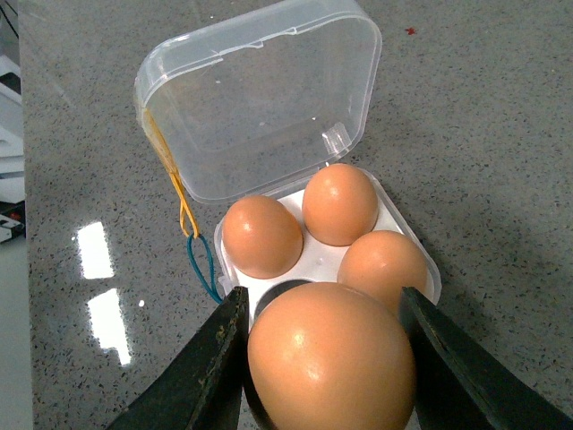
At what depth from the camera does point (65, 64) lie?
0.39 m

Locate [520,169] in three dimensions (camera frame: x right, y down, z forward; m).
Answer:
(0.160, -0.034, 0.242)

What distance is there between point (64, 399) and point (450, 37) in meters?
0.41

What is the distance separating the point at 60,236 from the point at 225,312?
233mm

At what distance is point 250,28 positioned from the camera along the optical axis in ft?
0.41

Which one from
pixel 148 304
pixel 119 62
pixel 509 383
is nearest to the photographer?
pixel 509 383

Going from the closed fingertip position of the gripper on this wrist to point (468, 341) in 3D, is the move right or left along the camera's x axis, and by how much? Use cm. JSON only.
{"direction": "right", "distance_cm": 3.2}

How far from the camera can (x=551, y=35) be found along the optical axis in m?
0.31

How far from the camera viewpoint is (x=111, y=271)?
0.24 m

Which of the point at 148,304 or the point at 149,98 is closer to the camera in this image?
the point at 149,98

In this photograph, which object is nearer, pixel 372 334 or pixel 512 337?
pixel 372 334

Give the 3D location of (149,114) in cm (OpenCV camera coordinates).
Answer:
(-5.0, -3.8, 13.0)

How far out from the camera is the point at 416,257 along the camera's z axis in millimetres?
157

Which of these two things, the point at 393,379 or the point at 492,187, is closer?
the point at 393,379

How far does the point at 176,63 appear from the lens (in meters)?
0.12

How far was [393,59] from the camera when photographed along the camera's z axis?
1.075 ft

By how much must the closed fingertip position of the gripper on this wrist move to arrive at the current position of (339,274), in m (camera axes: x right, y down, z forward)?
(0.018, 0.005, 0.076)

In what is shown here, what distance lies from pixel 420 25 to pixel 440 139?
6.23 inches

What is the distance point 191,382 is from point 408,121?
0.27 m

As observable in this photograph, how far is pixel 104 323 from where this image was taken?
22.0 centimetres

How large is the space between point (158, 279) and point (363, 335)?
0.19 metres

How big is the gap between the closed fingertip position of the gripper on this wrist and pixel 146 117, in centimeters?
8.9

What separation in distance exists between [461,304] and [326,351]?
0.16 m

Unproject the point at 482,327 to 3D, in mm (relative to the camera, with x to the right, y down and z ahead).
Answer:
(105, 58, 191)

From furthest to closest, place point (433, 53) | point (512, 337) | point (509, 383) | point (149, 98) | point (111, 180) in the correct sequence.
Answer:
point (433, 53) > point (111, 180) > point (512, 337) > point (149, 98) > point (509, 383)

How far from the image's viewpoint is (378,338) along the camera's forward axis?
0.07m

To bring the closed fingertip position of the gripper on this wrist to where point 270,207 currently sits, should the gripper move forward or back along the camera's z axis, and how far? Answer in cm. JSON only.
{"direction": "forward", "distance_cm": 8.2}
